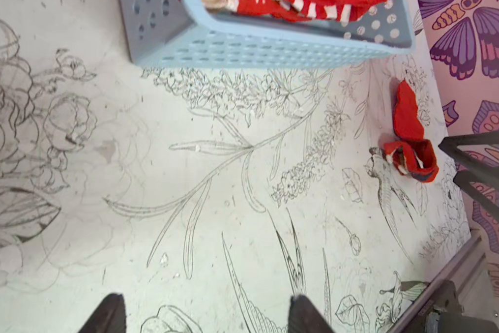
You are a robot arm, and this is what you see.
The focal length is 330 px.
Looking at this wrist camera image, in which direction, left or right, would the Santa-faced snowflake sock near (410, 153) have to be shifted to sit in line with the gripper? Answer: left
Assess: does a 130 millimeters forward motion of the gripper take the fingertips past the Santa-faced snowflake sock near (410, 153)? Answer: no
